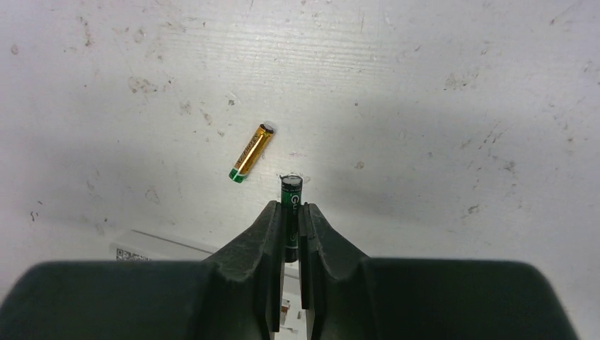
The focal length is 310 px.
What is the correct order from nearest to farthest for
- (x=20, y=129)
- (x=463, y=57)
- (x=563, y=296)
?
(x=463, y=57) < (x=563, y=296) < (x=20, y=129)

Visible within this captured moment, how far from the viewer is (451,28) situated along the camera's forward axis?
0.17m

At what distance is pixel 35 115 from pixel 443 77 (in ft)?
0.95

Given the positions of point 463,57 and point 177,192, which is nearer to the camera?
point 463,57

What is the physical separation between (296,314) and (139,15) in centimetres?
23.8

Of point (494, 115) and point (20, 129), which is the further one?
point (20, 129)

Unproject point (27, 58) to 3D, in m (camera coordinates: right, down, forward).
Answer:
(-0.196, -0.080, 0.220)

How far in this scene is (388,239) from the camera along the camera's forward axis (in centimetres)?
21.0

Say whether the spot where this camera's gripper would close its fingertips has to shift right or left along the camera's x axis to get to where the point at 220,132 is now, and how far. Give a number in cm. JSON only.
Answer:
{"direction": "left", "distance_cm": 5.0}

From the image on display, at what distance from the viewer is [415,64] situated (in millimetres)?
182

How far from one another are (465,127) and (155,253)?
240 millimetres

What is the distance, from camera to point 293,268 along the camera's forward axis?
22.7 centimetres

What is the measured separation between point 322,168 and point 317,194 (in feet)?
0.06

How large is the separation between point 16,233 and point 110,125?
0.462 feet

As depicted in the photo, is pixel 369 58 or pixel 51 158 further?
pixel 51 158

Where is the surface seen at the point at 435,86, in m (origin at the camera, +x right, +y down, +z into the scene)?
(0.082, -0.049, 0.183)

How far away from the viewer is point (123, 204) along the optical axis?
0.776 ft

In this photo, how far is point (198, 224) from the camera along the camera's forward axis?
0.23 m

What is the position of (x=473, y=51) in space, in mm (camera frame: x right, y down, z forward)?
(101, -68, 175)

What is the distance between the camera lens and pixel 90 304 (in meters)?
0.03

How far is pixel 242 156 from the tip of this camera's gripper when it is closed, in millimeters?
69

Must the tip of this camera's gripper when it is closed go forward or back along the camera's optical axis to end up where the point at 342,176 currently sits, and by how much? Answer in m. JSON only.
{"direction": "forward", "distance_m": 0.055}

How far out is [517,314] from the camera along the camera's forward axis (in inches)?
1.19

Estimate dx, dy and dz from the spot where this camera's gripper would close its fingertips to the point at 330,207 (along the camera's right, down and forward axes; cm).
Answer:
(2.5, 0.8, 6.2)

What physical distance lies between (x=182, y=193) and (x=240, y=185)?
0.05 meters

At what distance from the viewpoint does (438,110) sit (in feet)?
0.61

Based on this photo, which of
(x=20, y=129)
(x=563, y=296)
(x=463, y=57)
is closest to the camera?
(x=463, y=57)
